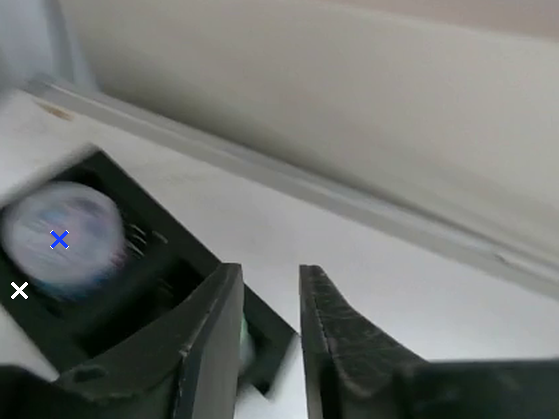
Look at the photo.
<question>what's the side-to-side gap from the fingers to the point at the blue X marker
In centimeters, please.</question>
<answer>Left 12.6 cm</answer>
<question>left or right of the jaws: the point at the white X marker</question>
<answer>Left</answer>
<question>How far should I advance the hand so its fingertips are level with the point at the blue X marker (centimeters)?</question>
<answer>9.7 cm</answer>
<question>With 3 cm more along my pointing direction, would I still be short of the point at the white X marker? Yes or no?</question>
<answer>Yes</answer>
